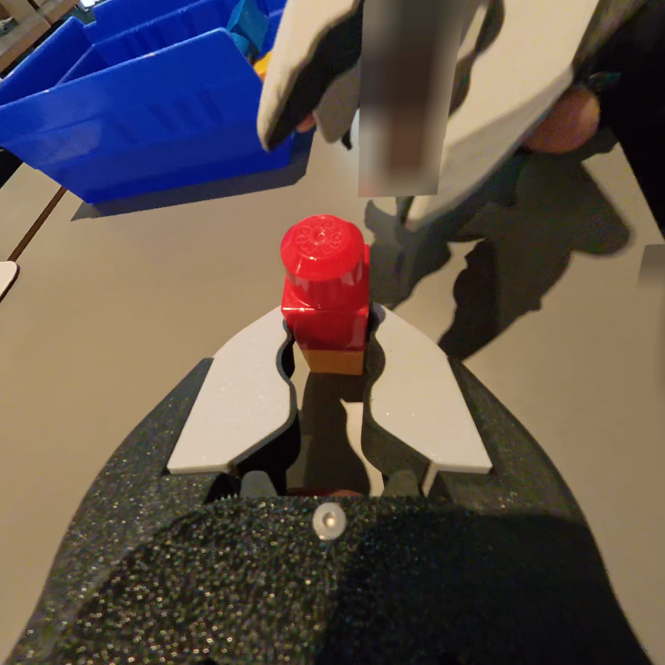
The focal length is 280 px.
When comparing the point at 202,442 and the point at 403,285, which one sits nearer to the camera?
the point at 202,442

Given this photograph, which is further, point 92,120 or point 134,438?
point 92,120

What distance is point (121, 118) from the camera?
23.6 cm

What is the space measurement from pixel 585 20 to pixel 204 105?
244 millimetres

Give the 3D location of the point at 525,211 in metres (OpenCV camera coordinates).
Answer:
(0.127, -0.080, 0.184)

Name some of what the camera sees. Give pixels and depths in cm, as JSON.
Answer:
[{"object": "orange-yellow block", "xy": [334, 361], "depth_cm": 14.0}, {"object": "blue bin", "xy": [151, 118], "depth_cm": 23.5}, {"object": "grey table", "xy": [144, 306], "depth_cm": 23.9}, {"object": "red mega block", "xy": [325, 284], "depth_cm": 8.6}]

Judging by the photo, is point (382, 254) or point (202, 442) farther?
point (382, 254)

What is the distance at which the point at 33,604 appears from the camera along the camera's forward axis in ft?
0.51

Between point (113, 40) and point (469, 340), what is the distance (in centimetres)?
53.9

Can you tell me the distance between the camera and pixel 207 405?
0.08 meters

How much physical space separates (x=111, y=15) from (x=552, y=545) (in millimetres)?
582

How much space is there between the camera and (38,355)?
0.24 metres

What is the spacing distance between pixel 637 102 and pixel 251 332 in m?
0.28

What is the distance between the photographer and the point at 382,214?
0.705ft

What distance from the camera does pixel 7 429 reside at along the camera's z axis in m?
0.22

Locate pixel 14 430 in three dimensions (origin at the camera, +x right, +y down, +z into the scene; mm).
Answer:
(-245, 75, 215)

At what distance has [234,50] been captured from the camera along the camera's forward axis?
185 mm

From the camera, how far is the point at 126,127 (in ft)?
0.80
